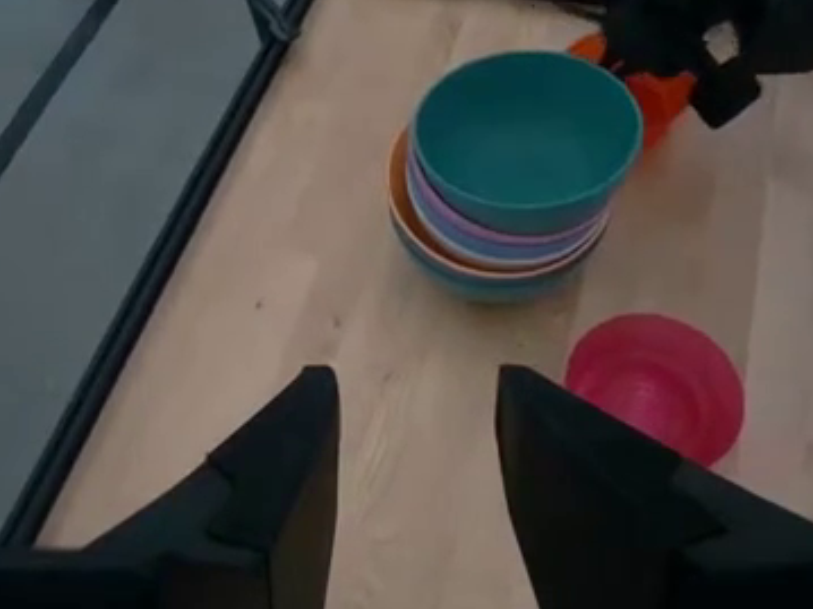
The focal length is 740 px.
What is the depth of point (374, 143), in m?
0.70
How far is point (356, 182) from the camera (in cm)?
67.9
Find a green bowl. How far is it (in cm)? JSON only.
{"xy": [526, 121], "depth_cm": 54.5}
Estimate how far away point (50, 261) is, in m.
1.56
